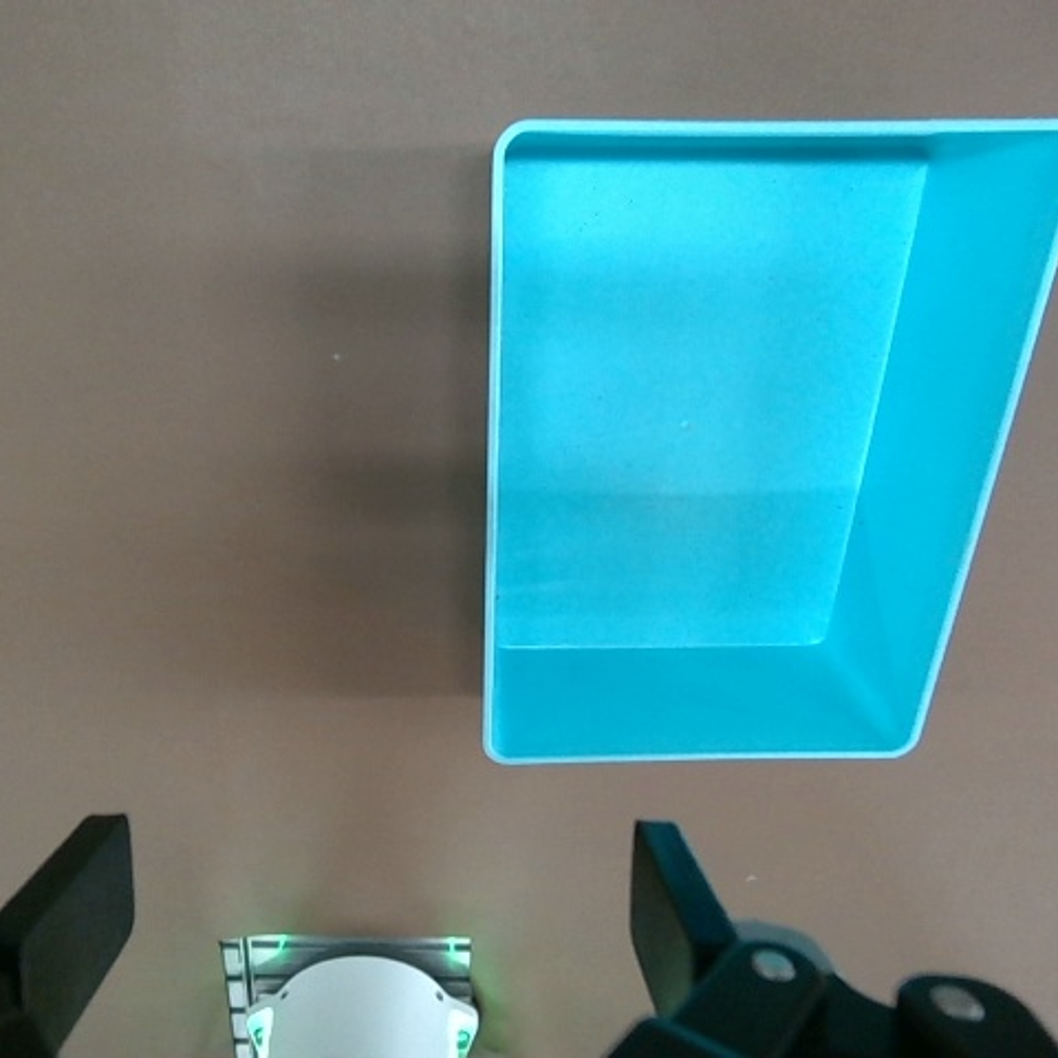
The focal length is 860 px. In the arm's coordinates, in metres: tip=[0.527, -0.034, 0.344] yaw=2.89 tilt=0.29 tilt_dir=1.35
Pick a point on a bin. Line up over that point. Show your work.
Bin: pixel (970, 441)
Where the gripper would land: (414, 395)
Error right in the picture ≈ 0.270 m
Error up in the picture ≈ -0.003 m
Picture right, in the arm's axes = (cos(yaw), sin(yaw)) = (cos(2.89), sin(2.89)) = (-0.969, 0.249)
Picture up, in the arm's axes = (-sin(yaw), cos(yaw)) = (-0.249, -0.969)
Move = error right × picture right + error up × picture up = 0.270 × (-0.969, 0.249) + (-0.003) × (-0.249, -0.969) = (-0.261, 0.070) m
Goal = tip + move = (0.527, -0.034) + (-0.261, 0.070) = (0.266, 0.036) m
Length of the move = √((-0.261)² + 0.070²) = 0.270 m
Lined up to begin with (within 0.02 m)? 0.270 ≥ 0.02, so no
